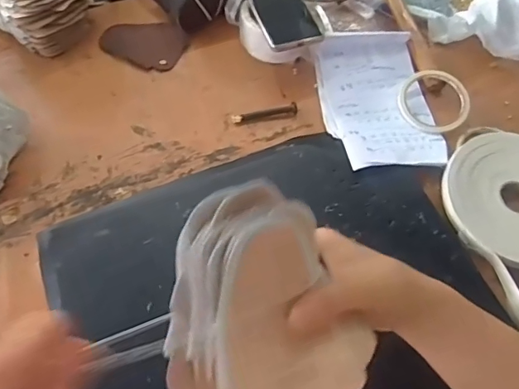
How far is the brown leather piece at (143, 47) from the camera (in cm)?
70.3
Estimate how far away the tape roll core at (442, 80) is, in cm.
63.0
